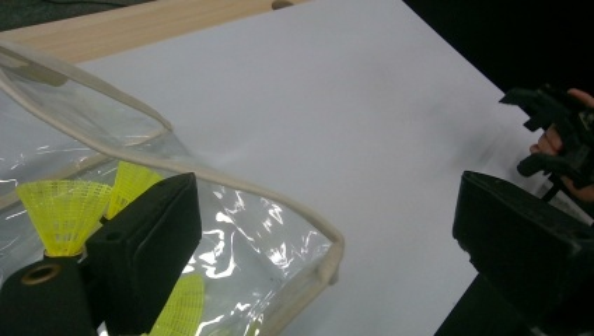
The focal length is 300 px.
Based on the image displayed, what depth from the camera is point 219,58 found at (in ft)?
1.398

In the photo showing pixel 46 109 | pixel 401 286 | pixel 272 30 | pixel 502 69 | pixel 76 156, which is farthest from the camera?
pixel 502 69

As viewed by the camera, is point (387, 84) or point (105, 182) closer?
point (105, 182)

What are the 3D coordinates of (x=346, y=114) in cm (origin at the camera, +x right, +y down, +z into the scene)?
(7.4, -7.8, 44.4)

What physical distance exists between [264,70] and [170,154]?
0.610 feet

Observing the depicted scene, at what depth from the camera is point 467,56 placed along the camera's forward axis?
714 millimetres

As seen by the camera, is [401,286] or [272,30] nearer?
[401,286]

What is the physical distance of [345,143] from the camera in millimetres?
419

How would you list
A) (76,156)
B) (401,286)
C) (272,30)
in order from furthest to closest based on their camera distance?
(272,30)
(401,286)
(76,156)

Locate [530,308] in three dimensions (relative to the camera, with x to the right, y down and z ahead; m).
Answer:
(0.052, 0.031, 0.066)

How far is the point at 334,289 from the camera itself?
1.060ft

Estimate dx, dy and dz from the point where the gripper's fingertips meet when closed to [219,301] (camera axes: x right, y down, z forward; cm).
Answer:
(-8.3, 12.1, 17.4)

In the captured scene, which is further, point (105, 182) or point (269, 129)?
point (269, 129)

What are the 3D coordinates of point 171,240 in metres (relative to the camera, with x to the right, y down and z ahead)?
(-0.031, 0.018, 0.076)

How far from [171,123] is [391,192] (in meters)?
0.291

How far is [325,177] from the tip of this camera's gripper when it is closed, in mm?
274

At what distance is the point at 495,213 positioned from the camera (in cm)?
7.6

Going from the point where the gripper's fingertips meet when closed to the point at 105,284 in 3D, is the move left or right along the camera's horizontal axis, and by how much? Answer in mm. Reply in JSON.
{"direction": "left", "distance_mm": 49}

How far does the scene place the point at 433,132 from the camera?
0.479 m

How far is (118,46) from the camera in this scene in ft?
1.326

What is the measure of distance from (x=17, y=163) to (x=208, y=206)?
186 mm

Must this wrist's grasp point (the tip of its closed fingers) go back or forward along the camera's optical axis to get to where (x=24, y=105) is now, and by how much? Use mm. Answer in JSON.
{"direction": "forward", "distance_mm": 30}

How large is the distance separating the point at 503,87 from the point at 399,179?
0.493 meters

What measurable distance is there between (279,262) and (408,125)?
0.294 m

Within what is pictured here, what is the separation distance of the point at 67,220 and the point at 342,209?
0.275 metres

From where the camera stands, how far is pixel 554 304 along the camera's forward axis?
0.061m

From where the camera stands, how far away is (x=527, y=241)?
0.219 feet
